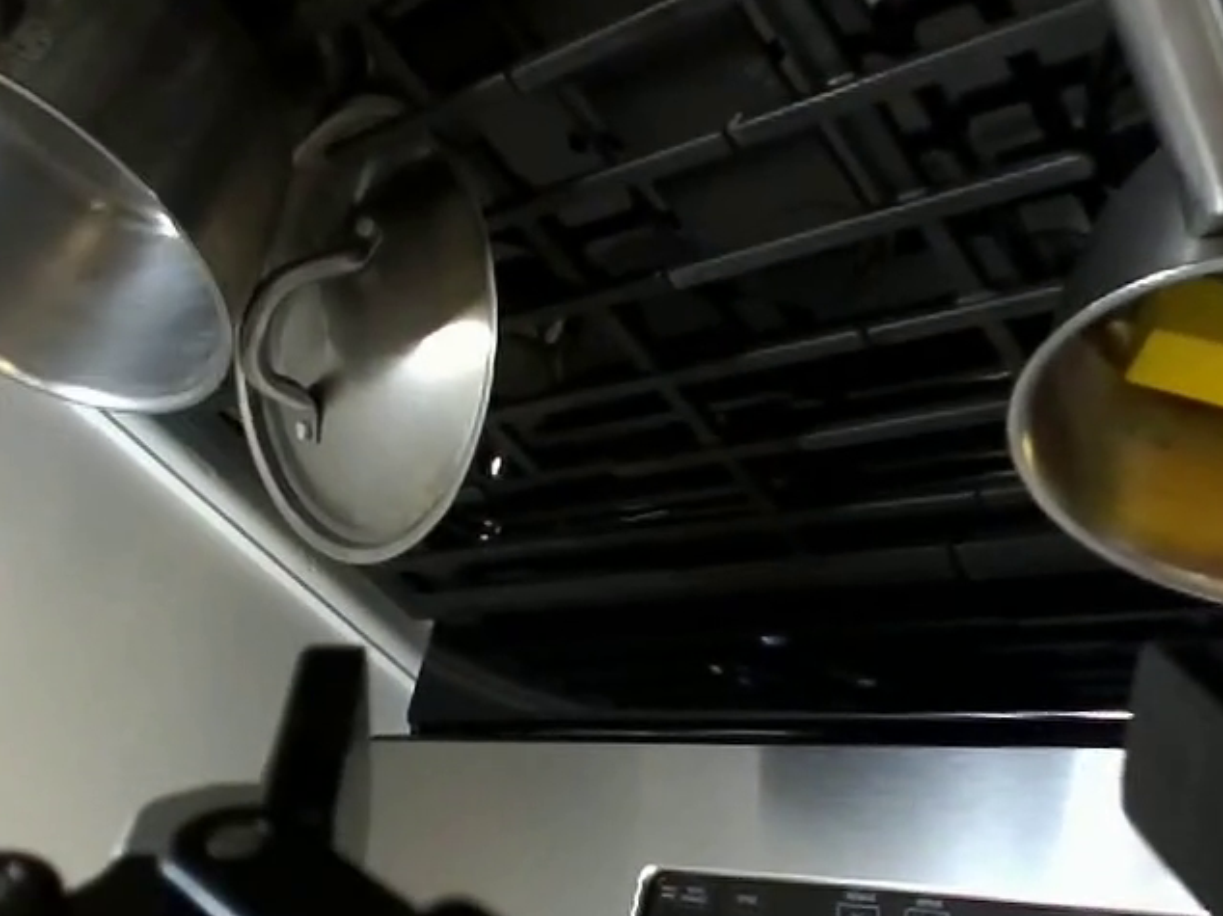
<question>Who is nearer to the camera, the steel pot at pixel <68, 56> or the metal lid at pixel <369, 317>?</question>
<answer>Should be the steel pot.</answer>
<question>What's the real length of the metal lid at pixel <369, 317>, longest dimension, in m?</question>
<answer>About 0.161 m.</answer>
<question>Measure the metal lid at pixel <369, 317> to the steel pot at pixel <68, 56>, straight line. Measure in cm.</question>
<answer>Around 15.9 cm.</answer>
